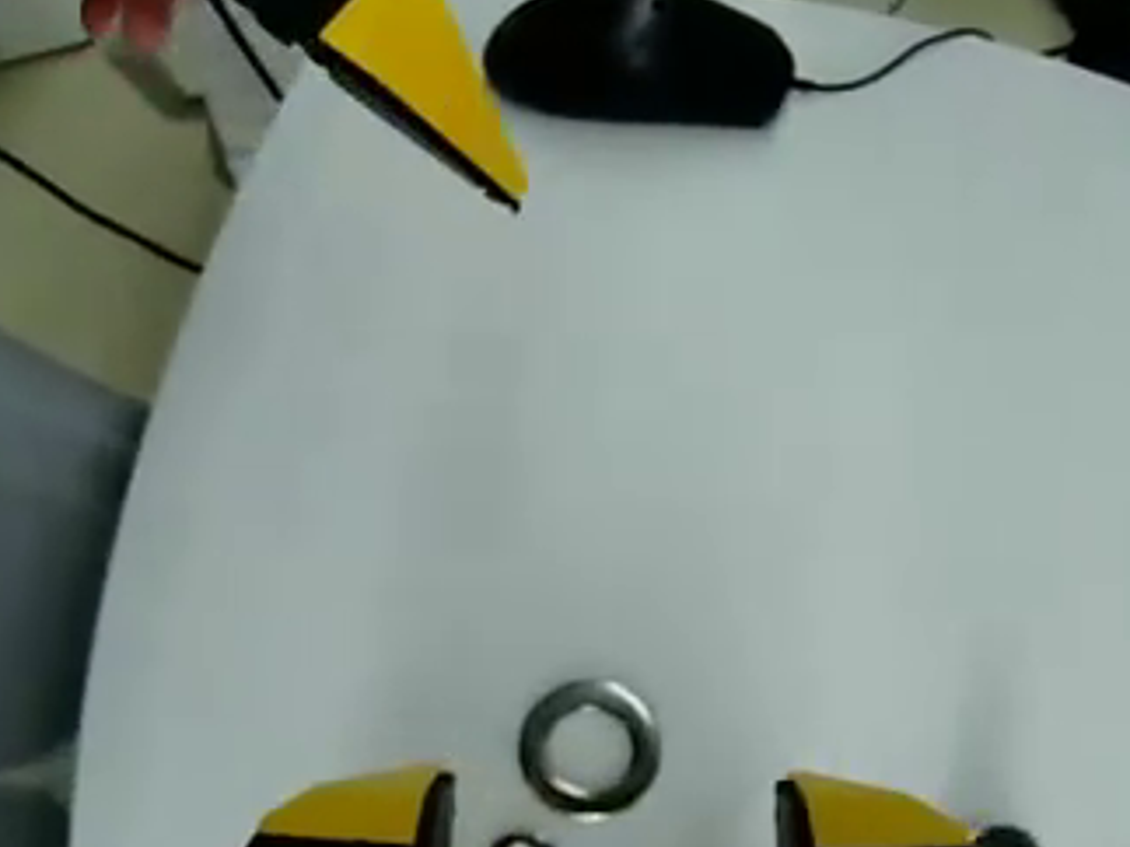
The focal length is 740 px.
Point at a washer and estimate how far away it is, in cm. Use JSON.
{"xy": [568, 796], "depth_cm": 17.3}
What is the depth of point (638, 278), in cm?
22.1
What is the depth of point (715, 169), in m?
0.234
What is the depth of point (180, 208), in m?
1.186
